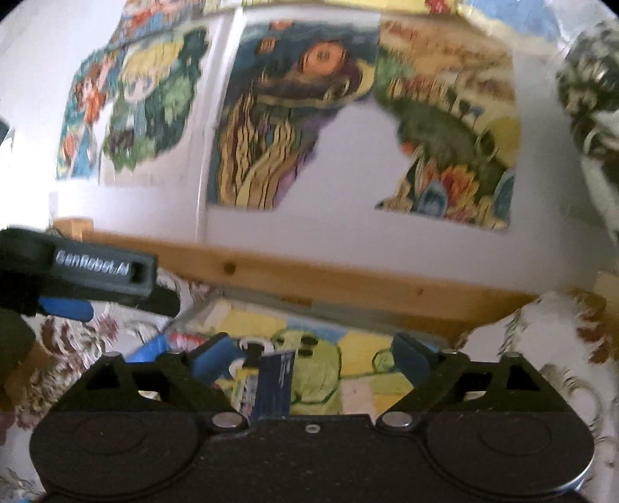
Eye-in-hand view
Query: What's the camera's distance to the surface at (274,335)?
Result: 404 millimeters
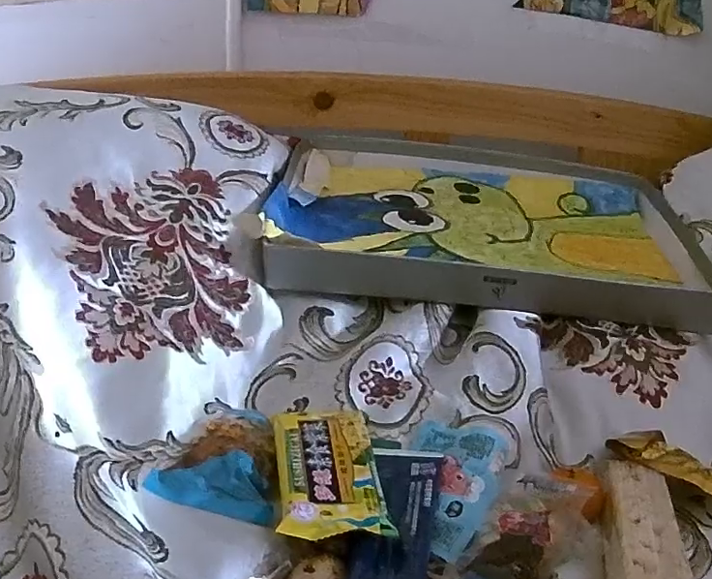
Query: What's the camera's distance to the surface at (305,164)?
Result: 693 millimeters
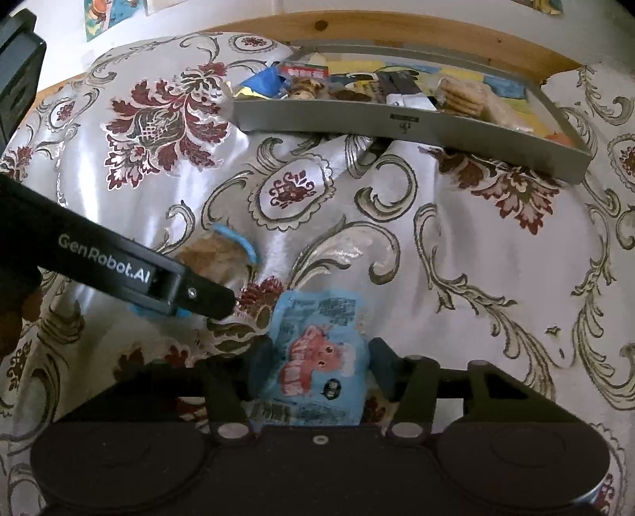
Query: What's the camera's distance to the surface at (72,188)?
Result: 189 millimeters
